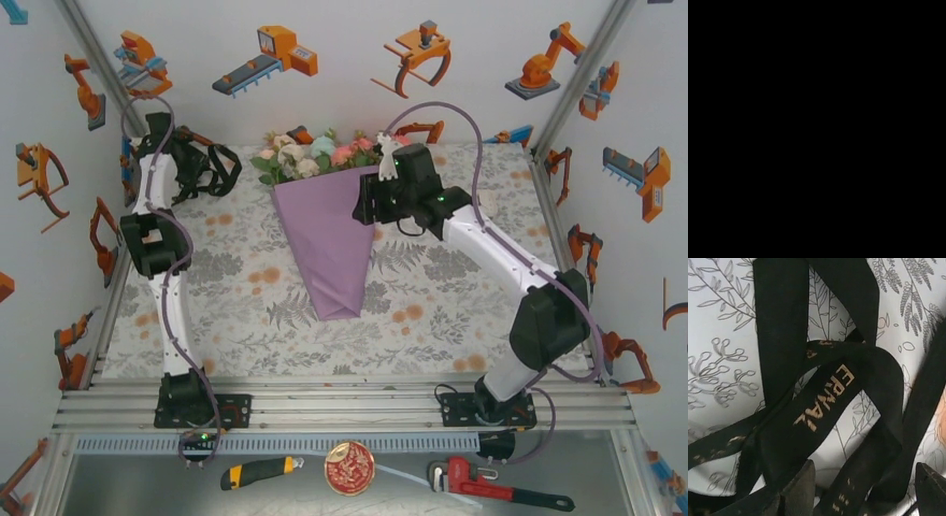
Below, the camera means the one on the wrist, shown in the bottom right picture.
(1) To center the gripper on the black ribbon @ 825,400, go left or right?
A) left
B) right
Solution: A)
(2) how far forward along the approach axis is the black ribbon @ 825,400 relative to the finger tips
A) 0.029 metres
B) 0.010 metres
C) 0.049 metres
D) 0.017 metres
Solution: A)
